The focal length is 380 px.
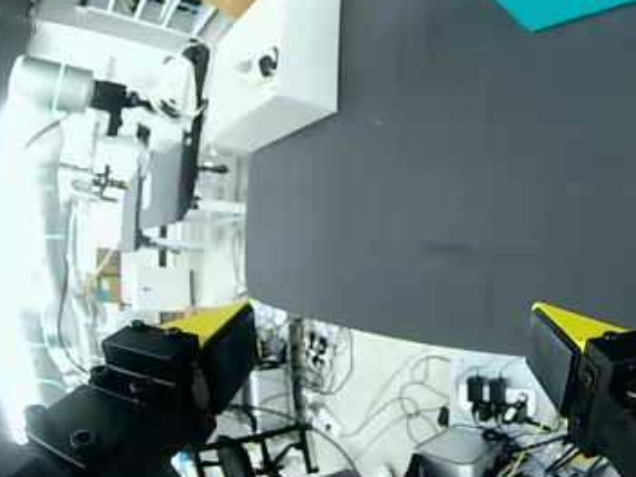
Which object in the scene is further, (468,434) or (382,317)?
(468,434)

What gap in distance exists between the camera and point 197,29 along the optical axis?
15.398 ft

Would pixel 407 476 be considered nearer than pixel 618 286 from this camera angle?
No

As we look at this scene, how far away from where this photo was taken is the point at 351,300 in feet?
2.20

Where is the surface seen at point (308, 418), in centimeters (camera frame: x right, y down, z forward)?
(-10.2, 107.2, 210.9)

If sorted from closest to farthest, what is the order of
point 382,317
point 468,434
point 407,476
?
point 382,317, point 407,476, point 468,434

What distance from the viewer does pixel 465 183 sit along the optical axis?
1.567 feet

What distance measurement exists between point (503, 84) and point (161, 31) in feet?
18.61

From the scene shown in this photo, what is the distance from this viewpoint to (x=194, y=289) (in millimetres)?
3991

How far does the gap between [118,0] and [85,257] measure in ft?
11.35

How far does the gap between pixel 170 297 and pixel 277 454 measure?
6.926 ft

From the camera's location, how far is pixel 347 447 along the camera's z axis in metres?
1.87

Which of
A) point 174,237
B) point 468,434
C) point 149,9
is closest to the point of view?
point 468,434

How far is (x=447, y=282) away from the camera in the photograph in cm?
50.3

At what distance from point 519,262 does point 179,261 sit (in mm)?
4538

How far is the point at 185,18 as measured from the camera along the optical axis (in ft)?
15.92

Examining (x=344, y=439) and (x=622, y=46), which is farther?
(x=344, y=439)

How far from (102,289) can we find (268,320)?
8.760 feet

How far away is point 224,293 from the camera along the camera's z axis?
3.25 m

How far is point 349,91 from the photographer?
686 millimetres

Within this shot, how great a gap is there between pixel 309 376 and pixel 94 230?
3.36 metres

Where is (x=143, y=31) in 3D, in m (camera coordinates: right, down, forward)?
(-2.663, -2.758, 4.510)

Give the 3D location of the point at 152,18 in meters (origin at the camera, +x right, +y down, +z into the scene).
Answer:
(-2.588, -2.990, 4.551)
